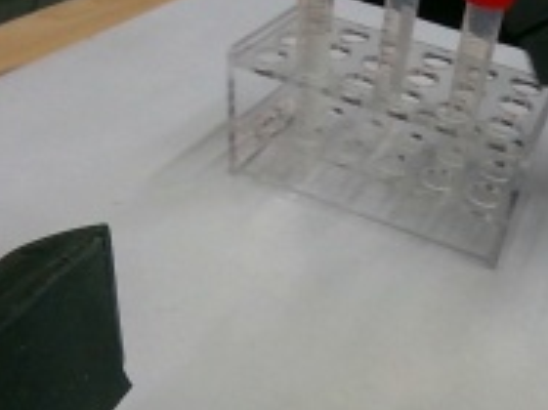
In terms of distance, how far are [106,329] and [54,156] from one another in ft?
1.000

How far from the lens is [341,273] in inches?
11.95

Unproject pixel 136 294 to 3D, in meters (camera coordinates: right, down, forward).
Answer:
(-0.060, 0.040, 0.292)

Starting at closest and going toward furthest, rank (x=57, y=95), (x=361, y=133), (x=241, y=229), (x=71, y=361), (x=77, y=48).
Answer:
(x=71, y=361) → (x=361, y=133) → (x=241, y=229) → (x=57, y=95) → (x=77, y=48)

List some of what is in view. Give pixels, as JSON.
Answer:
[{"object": "clear rack", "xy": [385, 153]}]

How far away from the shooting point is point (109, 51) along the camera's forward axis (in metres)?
0.473

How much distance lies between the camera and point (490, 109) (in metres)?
0.293

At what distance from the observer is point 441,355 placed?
0.265 meters

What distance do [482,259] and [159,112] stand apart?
8.59 inches

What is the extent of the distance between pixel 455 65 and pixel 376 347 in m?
0.139

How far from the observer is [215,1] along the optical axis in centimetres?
55.2

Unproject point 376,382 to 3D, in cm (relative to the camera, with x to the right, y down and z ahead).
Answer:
(4.2, 7.2, 25.4)

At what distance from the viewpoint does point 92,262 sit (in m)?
0.082

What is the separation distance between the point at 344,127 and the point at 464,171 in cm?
6.2

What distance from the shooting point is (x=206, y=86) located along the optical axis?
1.444 ft

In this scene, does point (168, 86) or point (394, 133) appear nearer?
point (394, 133)

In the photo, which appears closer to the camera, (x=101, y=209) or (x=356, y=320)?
(x=356, y=320)

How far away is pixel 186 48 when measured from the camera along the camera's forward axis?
0.482 meters
